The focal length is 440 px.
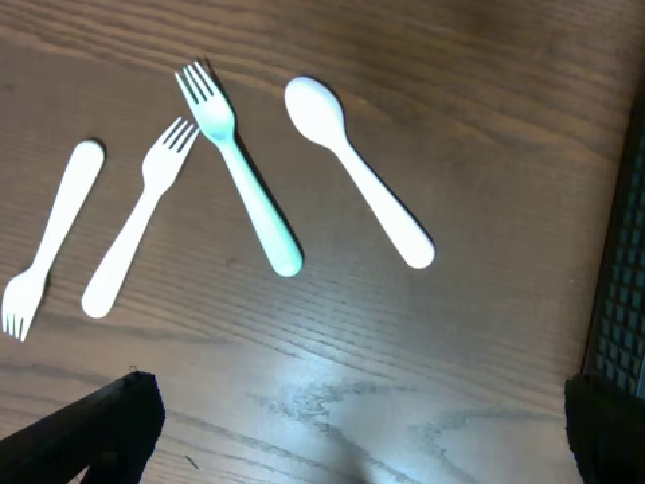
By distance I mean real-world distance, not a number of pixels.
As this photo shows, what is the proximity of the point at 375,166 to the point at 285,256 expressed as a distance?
0.296ft

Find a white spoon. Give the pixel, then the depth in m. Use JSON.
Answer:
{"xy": [358, 170], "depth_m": 0.308}

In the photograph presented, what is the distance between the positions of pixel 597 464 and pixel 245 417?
0.289 m

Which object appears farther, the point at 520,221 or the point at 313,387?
the point at 313,387

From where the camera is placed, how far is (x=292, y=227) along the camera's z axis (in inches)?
12.49

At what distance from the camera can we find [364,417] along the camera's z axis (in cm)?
32.0

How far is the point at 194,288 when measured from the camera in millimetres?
329

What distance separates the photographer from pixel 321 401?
323 mm

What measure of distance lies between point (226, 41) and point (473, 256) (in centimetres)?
23.2

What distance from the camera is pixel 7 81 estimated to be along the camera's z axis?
336 mm

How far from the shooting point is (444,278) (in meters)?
0.306

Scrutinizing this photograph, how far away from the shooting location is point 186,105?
32.1cm

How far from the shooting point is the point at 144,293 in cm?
33.4

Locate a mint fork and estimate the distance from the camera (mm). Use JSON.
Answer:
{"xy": [241, 175], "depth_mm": 316}

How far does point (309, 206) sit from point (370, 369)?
12.6cm

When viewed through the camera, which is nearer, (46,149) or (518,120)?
(518,120)

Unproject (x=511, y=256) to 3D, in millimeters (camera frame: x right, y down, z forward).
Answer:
(134, 10, 299)

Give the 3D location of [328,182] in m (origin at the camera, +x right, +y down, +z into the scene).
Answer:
(0.005, -0.043, 0.312)

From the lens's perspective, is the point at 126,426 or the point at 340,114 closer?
the point at 126,426
